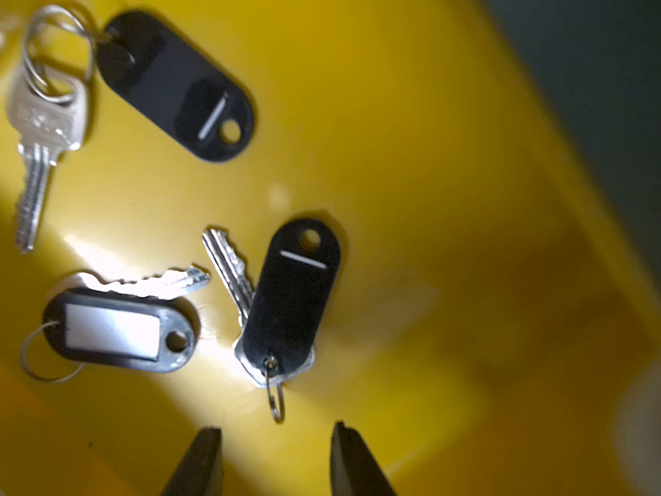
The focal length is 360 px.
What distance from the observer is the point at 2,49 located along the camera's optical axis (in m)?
0.085

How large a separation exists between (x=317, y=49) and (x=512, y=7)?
56mm

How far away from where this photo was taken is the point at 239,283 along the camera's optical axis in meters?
0.114

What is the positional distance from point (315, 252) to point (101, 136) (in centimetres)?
7.2

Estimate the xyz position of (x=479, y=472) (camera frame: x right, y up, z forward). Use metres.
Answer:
(0.045, -0.066, 0.126)

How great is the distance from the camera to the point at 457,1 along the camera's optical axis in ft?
0.352

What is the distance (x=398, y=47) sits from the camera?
0.108 metres

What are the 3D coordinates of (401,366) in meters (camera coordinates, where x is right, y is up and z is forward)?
(0.023, -0.037, 0.131)

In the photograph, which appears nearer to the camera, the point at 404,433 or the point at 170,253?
the point at 170,253

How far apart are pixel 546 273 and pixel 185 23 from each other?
13.3 cm

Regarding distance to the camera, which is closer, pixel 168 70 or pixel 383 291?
pixel 168 70

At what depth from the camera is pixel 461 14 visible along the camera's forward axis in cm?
10.8

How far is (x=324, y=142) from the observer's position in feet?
0.361

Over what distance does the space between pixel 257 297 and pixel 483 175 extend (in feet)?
0.257

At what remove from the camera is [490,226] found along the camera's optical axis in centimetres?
12.5

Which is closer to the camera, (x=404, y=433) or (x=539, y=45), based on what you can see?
(x=539, y=45)

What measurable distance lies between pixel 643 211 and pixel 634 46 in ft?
0.152

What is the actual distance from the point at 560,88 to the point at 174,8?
4.48 inches

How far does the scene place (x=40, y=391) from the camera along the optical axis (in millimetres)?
113

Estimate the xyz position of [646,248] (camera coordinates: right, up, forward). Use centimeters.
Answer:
(9.9, 0.0, 13.5)

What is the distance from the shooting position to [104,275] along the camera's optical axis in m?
0.107
